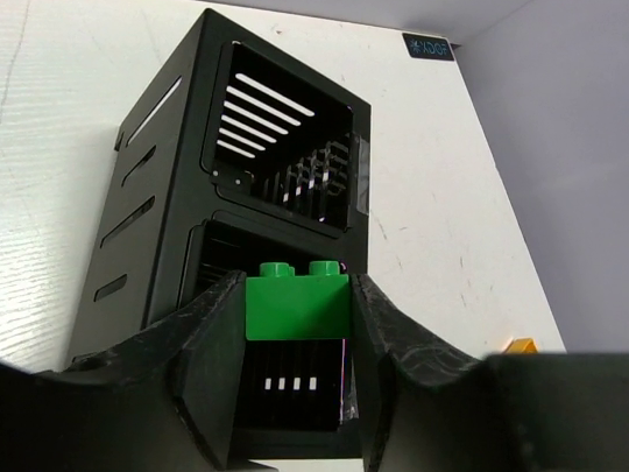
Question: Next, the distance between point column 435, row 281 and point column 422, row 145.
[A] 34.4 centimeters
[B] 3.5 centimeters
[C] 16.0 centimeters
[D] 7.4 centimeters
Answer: C

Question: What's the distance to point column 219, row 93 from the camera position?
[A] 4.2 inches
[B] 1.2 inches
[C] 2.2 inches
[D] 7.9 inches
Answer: D

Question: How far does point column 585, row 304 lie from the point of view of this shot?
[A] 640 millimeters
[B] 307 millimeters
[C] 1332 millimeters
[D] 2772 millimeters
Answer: A

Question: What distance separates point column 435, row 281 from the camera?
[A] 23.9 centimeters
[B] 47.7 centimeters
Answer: B

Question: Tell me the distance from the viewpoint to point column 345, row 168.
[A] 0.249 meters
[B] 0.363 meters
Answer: A

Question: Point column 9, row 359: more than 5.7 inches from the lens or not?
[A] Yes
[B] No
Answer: A

